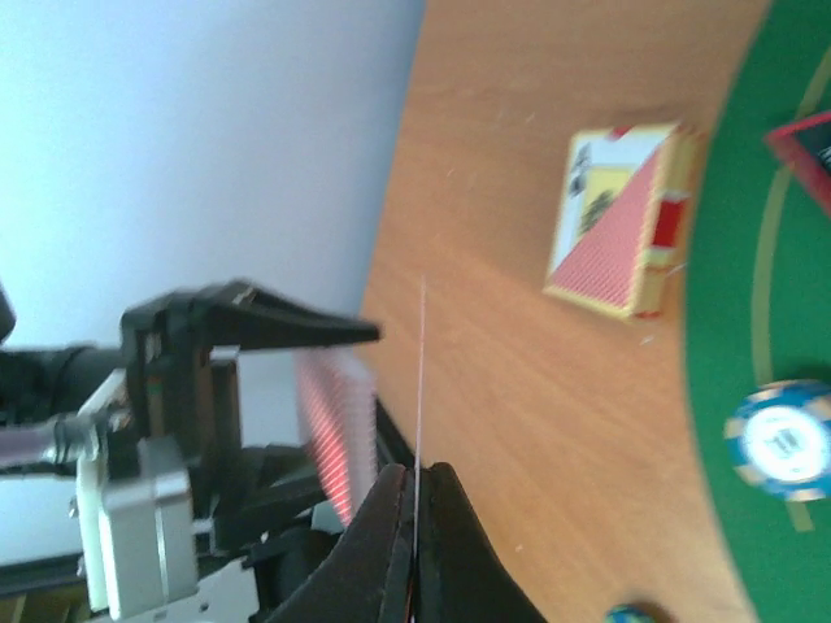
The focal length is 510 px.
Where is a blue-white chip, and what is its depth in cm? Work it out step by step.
Position in the image: (777, 434)
Opposite edges: (777, 383), (777, 496)
Span in pixels = 496 - 383 = 113 px
True span ≈ 4.2 cm
Depth = focal length * true span / span in pixels = 510 * 4.2 / 113 = 19.0 cm
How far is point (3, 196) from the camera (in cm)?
46.7
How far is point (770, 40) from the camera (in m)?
0.21
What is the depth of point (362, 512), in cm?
7.0
